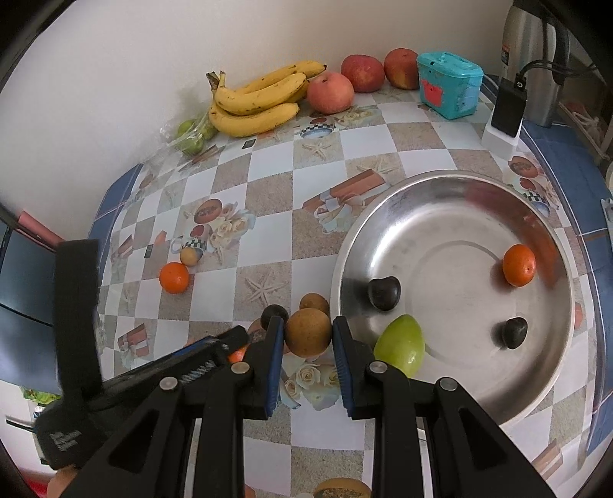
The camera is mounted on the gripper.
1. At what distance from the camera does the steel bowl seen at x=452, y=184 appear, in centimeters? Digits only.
18
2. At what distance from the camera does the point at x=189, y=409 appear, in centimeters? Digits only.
6
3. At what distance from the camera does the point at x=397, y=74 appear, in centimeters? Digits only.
27
